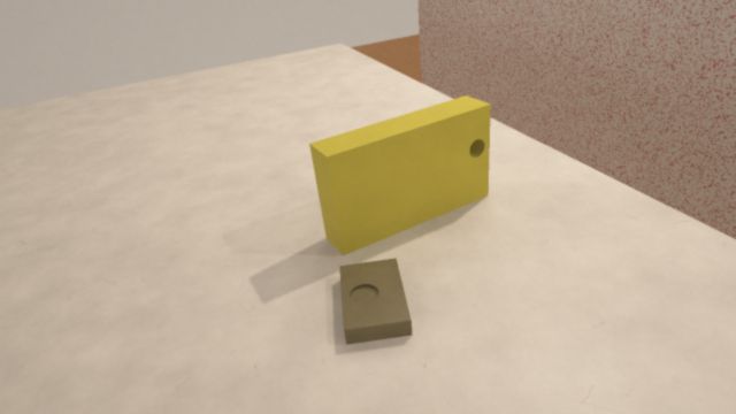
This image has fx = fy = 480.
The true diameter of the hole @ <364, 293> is 2.6cm.
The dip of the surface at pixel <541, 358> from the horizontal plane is 0°.
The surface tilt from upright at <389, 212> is 0°.
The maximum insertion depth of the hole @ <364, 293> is 0.4cm.
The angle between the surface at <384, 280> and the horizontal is 0°.
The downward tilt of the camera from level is 30°.
